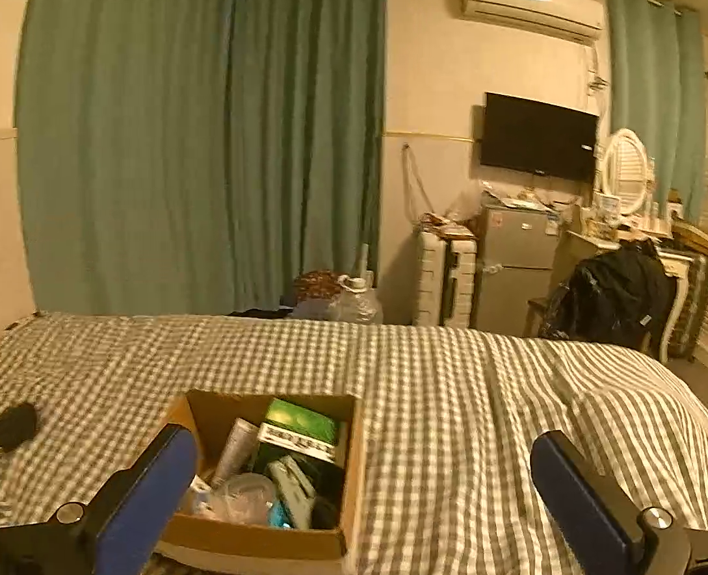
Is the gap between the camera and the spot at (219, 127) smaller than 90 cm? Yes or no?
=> no
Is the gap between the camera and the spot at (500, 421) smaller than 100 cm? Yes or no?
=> yes
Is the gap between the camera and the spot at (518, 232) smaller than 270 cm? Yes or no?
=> yes
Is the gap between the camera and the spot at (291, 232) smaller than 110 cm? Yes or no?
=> no
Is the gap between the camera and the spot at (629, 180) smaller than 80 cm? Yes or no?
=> no
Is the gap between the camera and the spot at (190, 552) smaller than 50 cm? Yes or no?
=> yes
